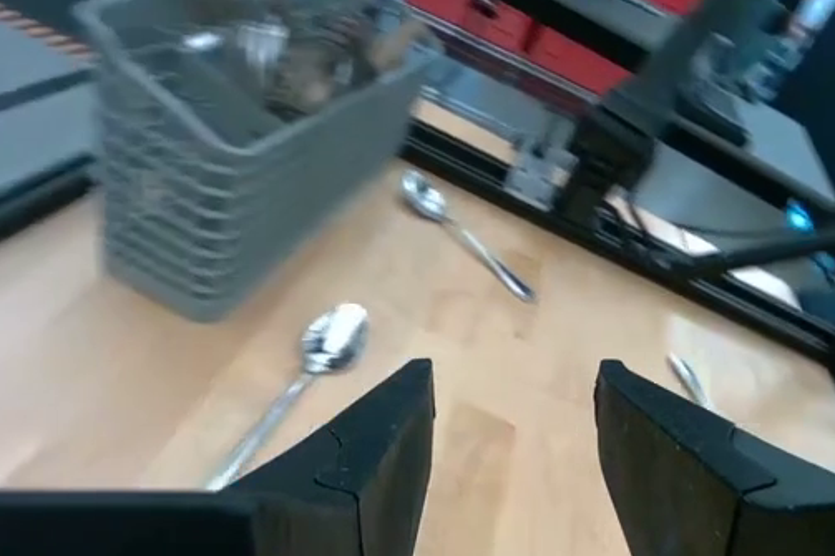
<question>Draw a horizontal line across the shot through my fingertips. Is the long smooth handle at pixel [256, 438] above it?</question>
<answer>no</answer>
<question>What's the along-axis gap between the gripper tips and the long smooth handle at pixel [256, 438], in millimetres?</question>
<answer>161</answer>
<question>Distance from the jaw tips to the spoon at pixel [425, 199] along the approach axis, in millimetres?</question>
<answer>440</answer>
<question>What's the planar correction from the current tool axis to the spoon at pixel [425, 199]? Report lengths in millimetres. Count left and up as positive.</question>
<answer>59, -44</answer>
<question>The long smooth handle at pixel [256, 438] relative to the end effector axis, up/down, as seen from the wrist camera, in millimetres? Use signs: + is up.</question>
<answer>-129</answer>
